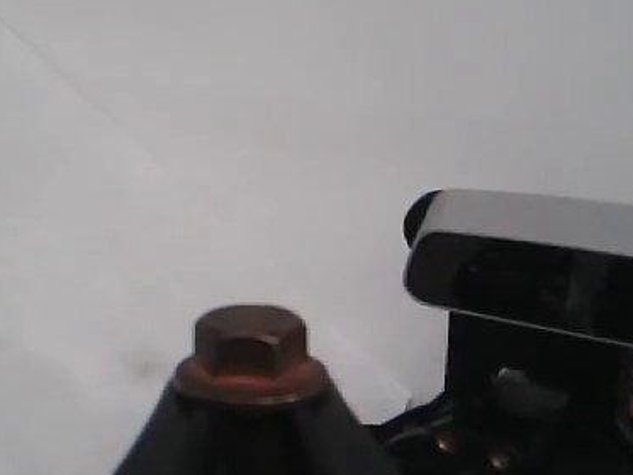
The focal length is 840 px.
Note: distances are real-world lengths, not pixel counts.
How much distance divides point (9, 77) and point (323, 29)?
265mm

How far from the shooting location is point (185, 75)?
0.712m

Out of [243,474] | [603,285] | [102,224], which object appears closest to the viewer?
[243,474]

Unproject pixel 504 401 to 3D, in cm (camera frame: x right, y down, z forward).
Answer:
(4.8, 4.2, 22.4)

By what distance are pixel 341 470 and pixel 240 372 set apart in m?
0.024

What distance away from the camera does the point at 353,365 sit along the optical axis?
0.740m

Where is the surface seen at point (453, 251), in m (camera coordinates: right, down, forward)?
(0.034, 0.004, 0.216)

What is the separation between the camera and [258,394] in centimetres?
10.4

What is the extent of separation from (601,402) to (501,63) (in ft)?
1.514

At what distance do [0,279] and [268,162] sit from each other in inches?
10.88

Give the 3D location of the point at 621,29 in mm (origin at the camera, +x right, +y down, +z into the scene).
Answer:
(213, -147, 611)

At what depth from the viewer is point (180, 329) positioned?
23.93 inches

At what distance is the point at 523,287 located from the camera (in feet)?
0.690

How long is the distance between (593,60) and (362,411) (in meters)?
0.324

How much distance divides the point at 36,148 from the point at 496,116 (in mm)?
356

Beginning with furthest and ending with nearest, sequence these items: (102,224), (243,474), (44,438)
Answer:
1. (102,224)
2. (44,438)
3. (243,474)

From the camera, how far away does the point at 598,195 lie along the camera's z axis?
0.658 metres

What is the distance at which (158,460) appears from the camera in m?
0.090

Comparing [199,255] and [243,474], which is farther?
[199,255]

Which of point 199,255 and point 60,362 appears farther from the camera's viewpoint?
point 199,255

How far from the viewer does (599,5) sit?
60.8 centimetres

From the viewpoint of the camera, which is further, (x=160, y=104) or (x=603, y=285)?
(x=160, y=104)

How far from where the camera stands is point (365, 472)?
8.9 cm
